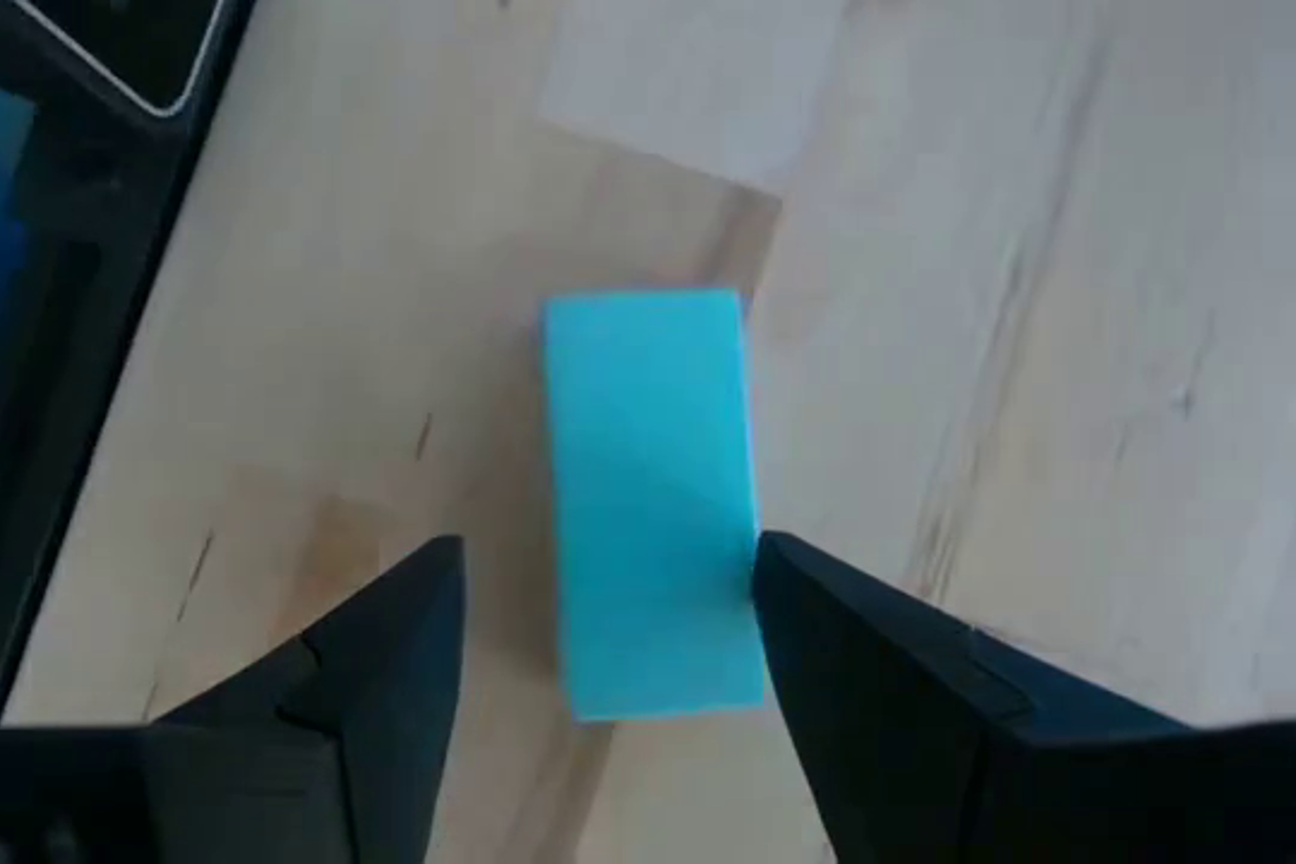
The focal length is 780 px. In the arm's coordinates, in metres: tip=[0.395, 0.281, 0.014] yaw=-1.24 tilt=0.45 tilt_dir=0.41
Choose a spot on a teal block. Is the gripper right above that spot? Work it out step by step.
Teal block: pixel (654, 502)
Where the gripper would land: (625, 567)
Offset right in the picture ≈ 0.004 m
Offset up in the picture ≈ 0.009 m
Picture right, in the arm's axes = (cos(yaw), sin(yaw)) = (cos(-1.24), sin(-1.24)) = (0.325, -0.946)
Picture up, in the arm's axes = (-sin(yaw), cos(yaw)) = (0.946, 0.325)
Move = offset right × picture right + offset up × picture up = 0.004 × (0.325, -0.946) + 0.009 × (0.946, 0.325) = (0.010, -0.001) m
Goal = tip + move = (0.395, 0.281) + (0.010, -0.001) = (0.405, 0.280) m
Distance to move = √(0.010² + (-0.001)²) = 0.010 m
Lined up (within 0.02 m)? 0.010 < 0.02, so yes
